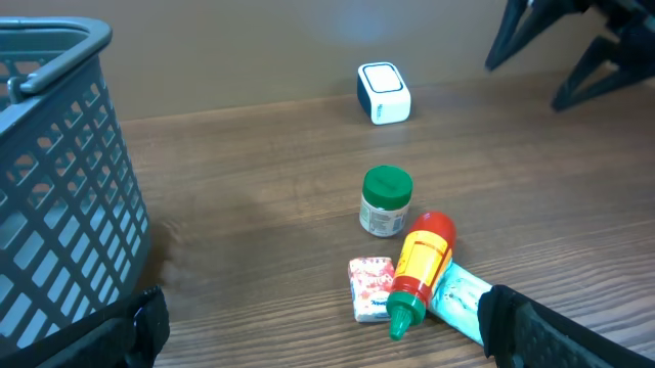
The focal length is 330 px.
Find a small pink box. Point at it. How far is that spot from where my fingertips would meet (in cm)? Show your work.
Where the fingertips would meet: pixel (325, 302), depth ≈ 9.5 cm
Small pink box: pixel (369, 270), depth ≈ 41.1 cm
Ahead = object depth - fingertip depth = 41.1 - 9.5 = 31.6 cm
Right of the fingertips ≈ 5.2 cm
Down from the fingertips ≈ 7.2 cm
Total distance = √(ahead² + right² + down²) = √(31.6² + 5.2² + 7.2²) = 32.8 cm
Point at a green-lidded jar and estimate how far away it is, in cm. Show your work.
Pixel: (387, 187)
Edges: (379, 235), (391, 165)
Apparent size = √((391 - 379)² + (235 - 165)²) = 71 px
Actual size ≈ 10.0 cm
Distance = focal length × actual size / apparent size = 330 × 10.0 / 71 = 46.5 cm
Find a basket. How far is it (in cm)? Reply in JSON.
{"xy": [74, 215], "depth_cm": 27.7}
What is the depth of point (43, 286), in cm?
24.4
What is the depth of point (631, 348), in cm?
36.6
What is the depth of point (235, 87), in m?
0.739
